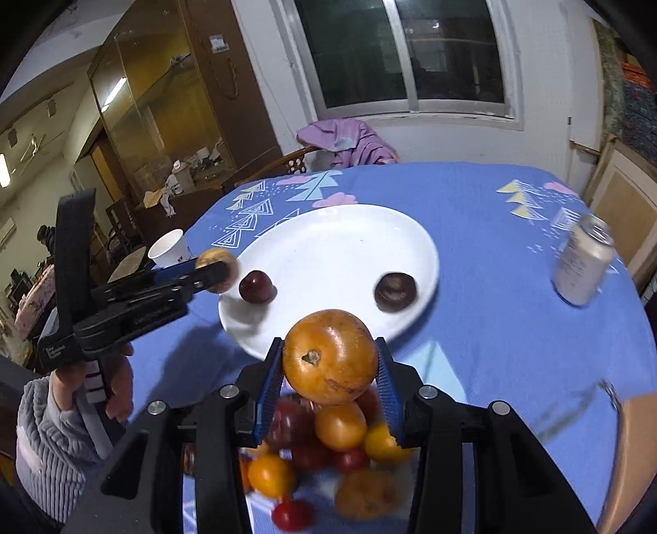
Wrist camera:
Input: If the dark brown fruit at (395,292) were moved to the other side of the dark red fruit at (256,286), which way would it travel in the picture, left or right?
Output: left
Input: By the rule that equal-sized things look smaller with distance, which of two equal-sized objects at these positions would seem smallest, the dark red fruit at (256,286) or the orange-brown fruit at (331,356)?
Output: the dark red fruit
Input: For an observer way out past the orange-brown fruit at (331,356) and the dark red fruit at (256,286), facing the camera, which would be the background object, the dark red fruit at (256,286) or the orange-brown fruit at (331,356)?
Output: the orange-brown fruit
